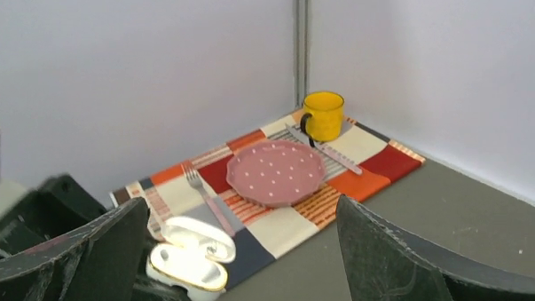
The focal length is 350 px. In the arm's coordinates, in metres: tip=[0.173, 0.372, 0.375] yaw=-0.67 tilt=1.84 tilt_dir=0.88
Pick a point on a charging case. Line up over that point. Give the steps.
Charging case: at (186, 261)
Going straight down, the gripper lands: below the image
Error right in the image ≈ -0.045 m
Error up in the image ≈ 0.037 m
Image right, in the arm's axes = (cos(yaw), sin(yaw)) = (cos(-0.67), sin(-0.67)) = (0.784, -0.621)
Image up, in the arm's axes = (-sin(yaw), cos(yaw)) = (0.621, 0.784)
Move = error right · image right + error up · image up = -0.045 · (0.784, -0.621) + 0.037 · (0.621, 0.784) = (-0.012, 0.057) m
Goal = tip + move = (0.173, 0.372) + (-0.012, 0.057) = (0.161, 0.429) m
Distance to move = √((-0.012)² + 0.057²) = 0.058 m
Lined up to begin with (within 0.02 m)? 0.058 ≥ 0.02, so no
